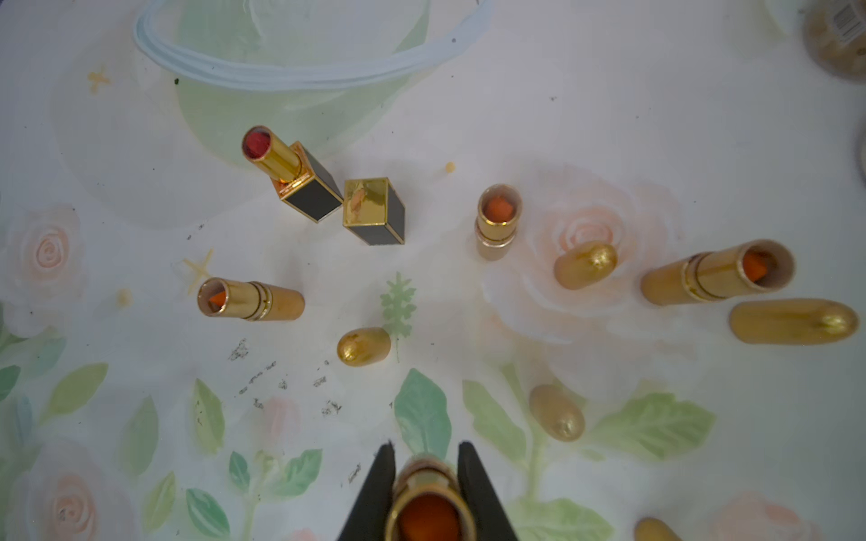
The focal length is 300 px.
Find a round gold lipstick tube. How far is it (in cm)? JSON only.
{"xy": [257, 301], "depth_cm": 15.1}
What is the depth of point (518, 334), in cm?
16.7
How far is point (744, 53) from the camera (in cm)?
16.2
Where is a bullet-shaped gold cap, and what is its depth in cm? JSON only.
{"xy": [365, 344], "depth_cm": 14.9}
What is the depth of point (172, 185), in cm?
21.9
